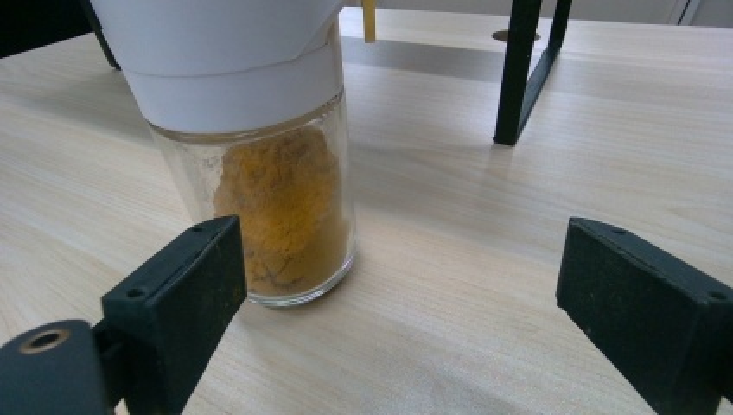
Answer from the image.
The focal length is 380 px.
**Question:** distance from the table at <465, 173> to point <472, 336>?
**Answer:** 3.8 inches

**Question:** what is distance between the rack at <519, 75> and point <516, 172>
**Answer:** 1.9 inches

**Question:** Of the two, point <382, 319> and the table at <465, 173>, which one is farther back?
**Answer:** The table at <465, 173>

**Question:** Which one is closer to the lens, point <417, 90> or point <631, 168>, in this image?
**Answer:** Point <631, 168>

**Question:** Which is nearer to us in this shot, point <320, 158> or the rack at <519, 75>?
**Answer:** Point <320, 158>

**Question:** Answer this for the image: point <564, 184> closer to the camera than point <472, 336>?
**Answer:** No

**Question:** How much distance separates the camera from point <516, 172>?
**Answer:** 7.8 inches

